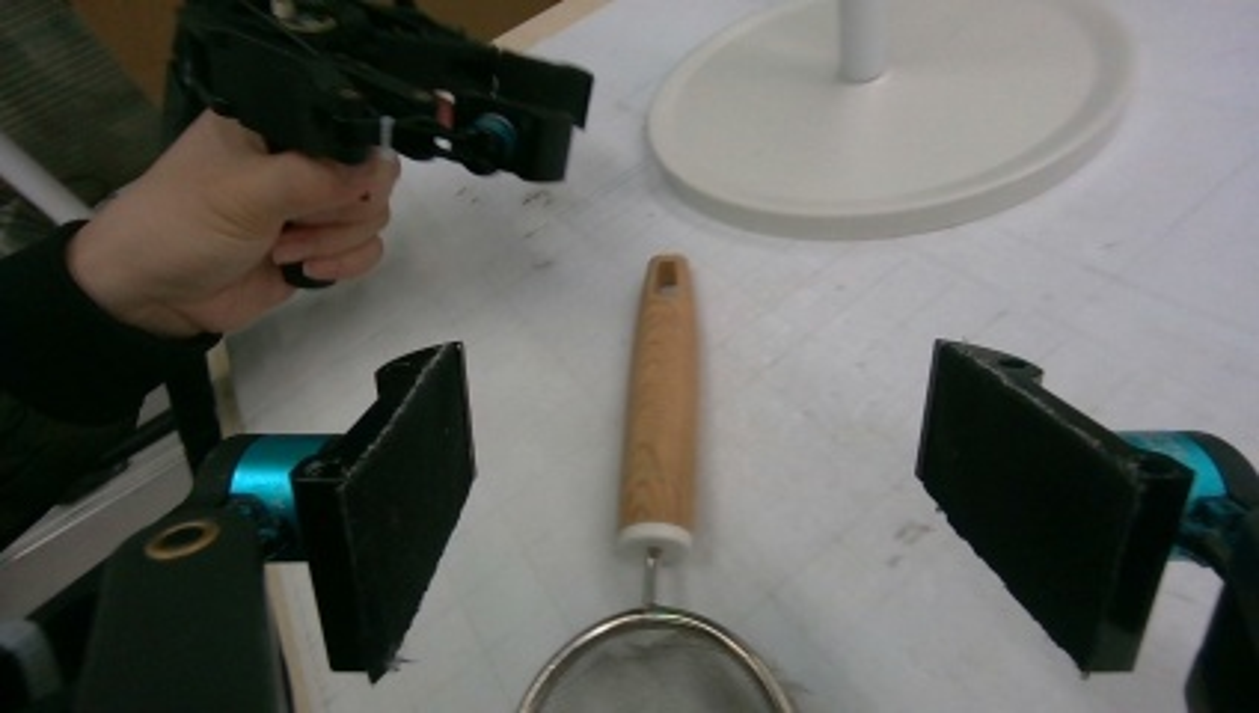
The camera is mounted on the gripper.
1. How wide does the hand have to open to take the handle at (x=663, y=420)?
I'd say 2.1 centimeters.
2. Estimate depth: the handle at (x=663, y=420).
Around 19.9 centimeters.
